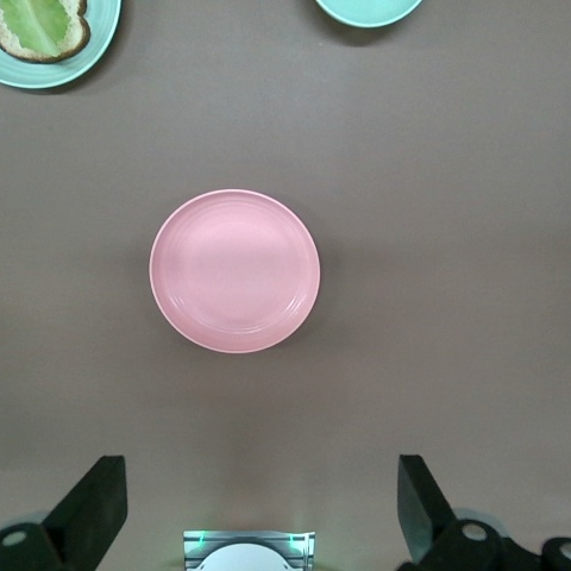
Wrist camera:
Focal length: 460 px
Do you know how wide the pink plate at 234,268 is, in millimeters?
approx. 198 mm
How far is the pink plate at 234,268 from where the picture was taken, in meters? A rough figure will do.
approx. 0.56 m
